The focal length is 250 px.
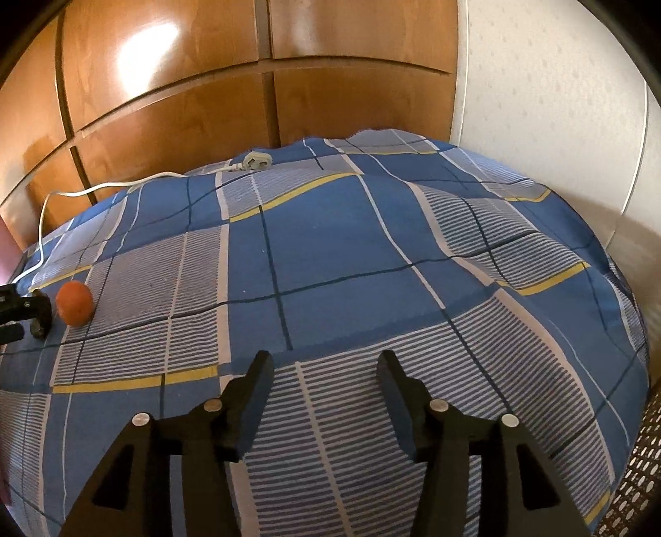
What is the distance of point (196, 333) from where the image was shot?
139mm

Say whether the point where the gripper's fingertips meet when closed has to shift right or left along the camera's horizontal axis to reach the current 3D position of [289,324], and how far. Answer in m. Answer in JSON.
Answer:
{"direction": "left", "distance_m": 0.021}

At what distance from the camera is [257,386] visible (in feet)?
0.293

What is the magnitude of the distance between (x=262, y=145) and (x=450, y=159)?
12.55 inches

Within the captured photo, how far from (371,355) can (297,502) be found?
8.2cm

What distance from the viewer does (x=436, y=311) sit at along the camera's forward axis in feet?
0.475

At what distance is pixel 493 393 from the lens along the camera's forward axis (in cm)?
10.4

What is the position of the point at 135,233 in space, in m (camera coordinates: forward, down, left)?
(0.228, -0.064, 0.217)

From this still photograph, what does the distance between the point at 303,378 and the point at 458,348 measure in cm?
8.6

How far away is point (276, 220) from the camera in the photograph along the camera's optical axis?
0.707 feet

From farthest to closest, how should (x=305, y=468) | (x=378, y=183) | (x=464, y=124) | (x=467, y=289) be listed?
(x=464, y=124), (x=378, y=183), (x=467, y=289), (x=305, y=468)

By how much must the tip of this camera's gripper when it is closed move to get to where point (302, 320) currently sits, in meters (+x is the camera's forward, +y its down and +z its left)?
(0.016, -0.018, 0.014)

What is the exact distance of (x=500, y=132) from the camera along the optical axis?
0.330 meters

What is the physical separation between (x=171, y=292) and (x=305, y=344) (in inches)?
4.37

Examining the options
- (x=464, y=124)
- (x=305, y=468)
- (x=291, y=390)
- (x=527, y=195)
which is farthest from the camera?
(x=464, y=124)

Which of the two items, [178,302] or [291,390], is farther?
[178,302]

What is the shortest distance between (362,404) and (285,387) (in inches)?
1.49

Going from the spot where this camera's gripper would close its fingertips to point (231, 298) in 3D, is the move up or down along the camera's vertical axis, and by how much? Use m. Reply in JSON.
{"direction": "up", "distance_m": 0.030}

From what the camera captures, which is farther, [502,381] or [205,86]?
[205,86]

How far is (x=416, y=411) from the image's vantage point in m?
0.072

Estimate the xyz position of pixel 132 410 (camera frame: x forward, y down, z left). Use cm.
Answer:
(10.0, 6.9, 10.9)

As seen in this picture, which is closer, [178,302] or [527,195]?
[178,302]

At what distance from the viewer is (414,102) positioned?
0.384 meters

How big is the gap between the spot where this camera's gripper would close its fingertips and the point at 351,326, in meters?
0.024

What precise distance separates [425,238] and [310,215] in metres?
0.098

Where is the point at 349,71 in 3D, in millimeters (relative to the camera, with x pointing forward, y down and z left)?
(321, -377, -43)

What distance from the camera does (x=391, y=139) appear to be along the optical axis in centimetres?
38.4
